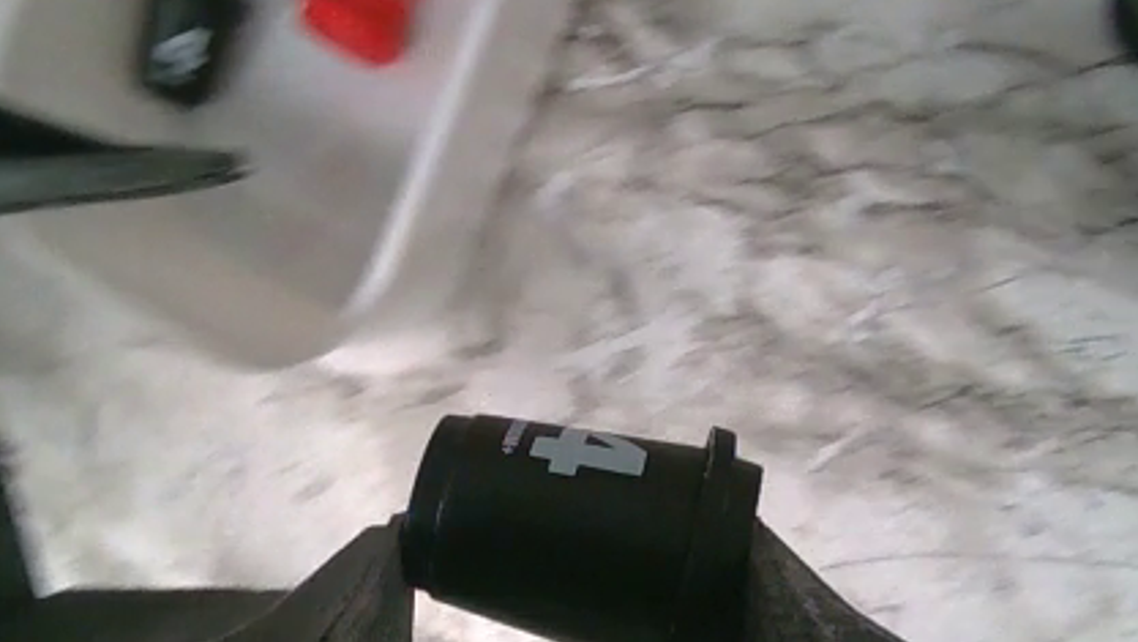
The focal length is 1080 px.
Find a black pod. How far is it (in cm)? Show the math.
Position in the image: (192, 9)
Edge pixels: (142, 27), (235, 37)
Apparent span = √((235 - 142)² + (37 - 27)²) = 94 px
True span ≈ 2.9 cm
Depth = focal length × true span / apparent span = 1080 × 2.9 / 94 = 33.3 cm
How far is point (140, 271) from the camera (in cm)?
34.0
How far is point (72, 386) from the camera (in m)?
0.41
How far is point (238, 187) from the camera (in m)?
0.37
